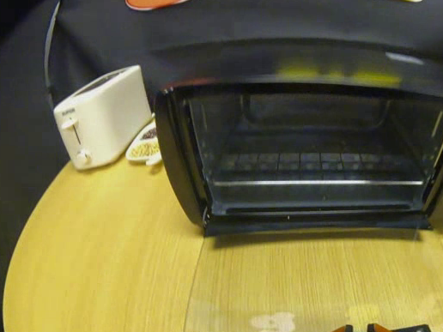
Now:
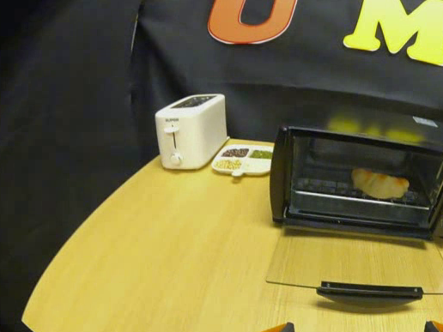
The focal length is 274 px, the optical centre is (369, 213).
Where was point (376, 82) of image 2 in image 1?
[334, 23]
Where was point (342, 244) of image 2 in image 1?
[299, 249]
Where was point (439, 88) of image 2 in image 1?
[413, 26]
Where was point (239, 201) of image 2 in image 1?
[158, 199]
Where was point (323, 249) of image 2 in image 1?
[271, 262]
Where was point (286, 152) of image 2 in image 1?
[175, 127]
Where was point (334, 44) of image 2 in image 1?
out of view
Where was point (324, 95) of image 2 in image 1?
[266, 45]
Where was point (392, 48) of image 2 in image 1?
out of view
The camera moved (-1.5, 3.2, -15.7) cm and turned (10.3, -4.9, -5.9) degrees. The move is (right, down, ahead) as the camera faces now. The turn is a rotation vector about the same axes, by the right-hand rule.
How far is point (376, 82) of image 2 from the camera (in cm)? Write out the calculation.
In image 1: (334, 23)
Lens distortion: too large to triangulate
Depth ≈ 71.7 cm
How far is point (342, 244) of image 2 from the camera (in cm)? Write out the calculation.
In image 1: (299, 249)
Lens distortion: too large to triangulate
Depth ≈ 43.7 cm
